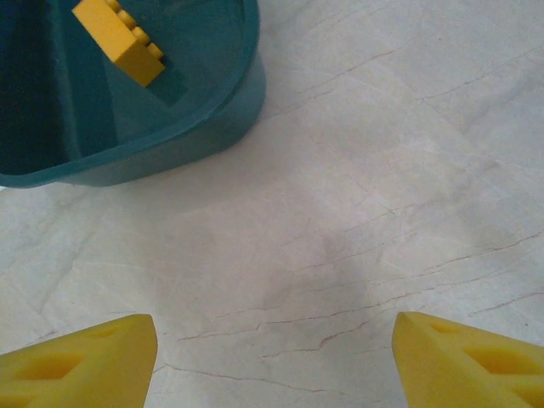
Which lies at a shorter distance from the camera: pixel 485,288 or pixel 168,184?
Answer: Pixel 485,288.
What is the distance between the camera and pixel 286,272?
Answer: Approximately 184 mm.
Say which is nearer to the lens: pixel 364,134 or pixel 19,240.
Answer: Pixel 364,134.
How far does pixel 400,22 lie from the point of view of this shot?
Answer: Approximately 187 mm.
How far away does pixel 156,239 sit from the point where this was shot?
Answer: Approximately 204 mm.
